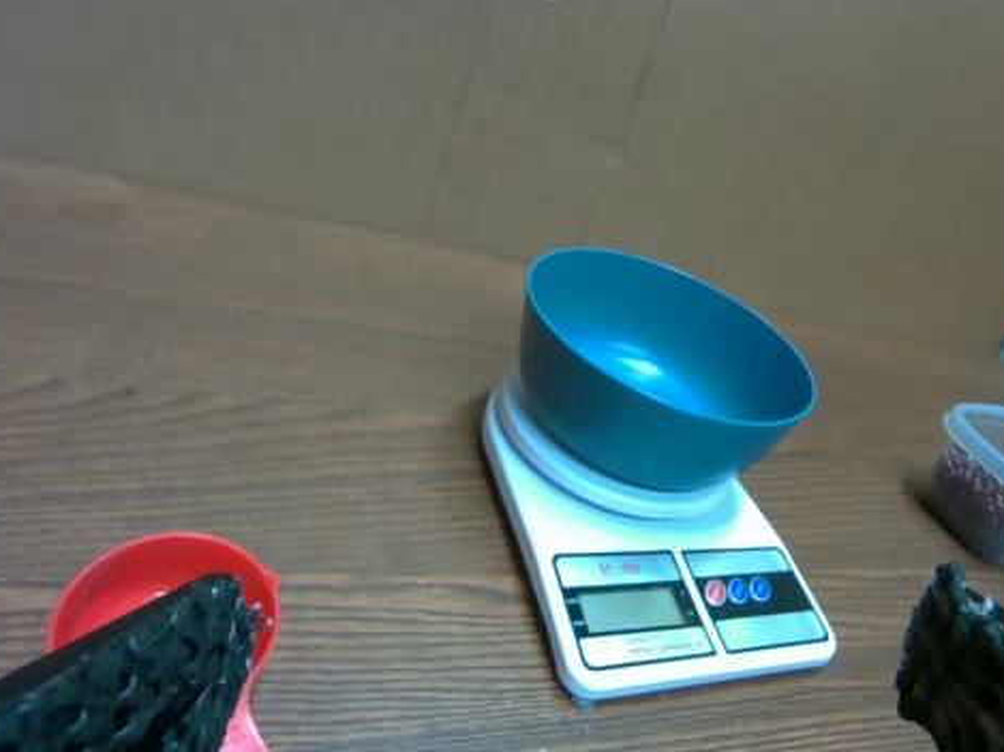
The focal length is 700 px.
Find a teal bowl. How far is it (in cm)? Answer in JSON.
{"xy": [666, 380], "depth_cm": 45.2}
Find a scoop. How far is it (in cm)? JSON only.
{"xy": [163, 560], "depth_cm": 23.7}
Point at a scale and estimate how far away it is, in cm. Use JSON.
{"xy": [677, 600], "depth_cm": 32.7}
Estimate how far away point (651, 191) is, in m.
0.665
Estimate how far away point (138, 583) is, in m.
0.233
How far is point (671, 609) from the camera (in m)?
0.321
